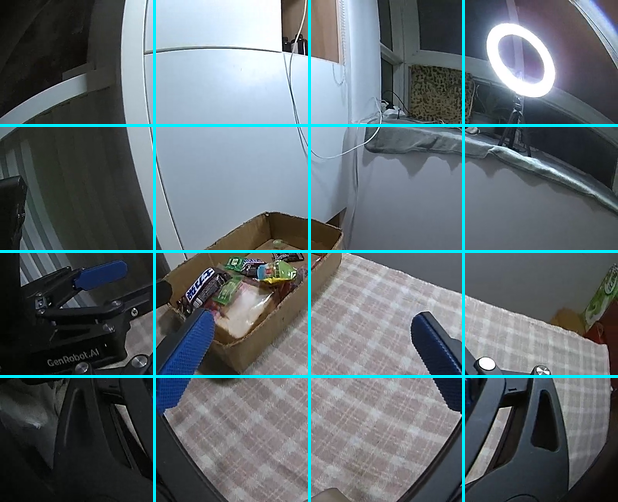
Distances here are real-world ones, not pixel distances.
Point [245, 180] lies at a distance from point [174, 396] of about 442 millimeters.
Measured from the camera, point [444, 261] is 732 millimeters away.
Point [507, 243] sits 557 millimeters from the camera.
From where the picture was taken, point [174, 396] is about 62 millimeters away.
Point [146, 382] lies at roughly 55 millimeters from the camera.
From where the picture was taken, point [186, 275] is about 321 millimeters away.
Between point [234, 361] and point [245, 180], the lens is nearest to point [234, 361].
